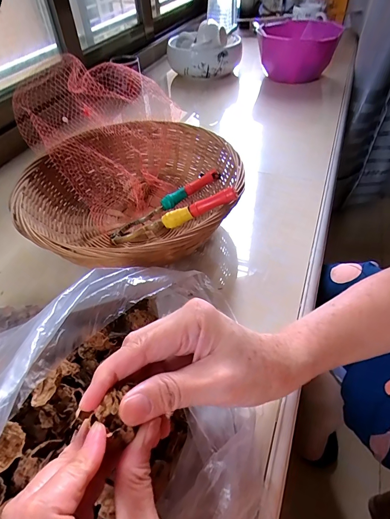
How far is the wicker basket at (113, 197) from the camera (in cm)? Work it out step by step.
Edge pixels: (10, 199), (243, 190)
Real size ≈ 29.4 cm
Size in the image = √((243 − 10)² + (199 − 190)²) = 233 px
Focal length ≈ 320 px
Distance from the camera = focal length × real size ÷ size in the image = 320 × 29.4 ÷ 233 = 40.4 cm
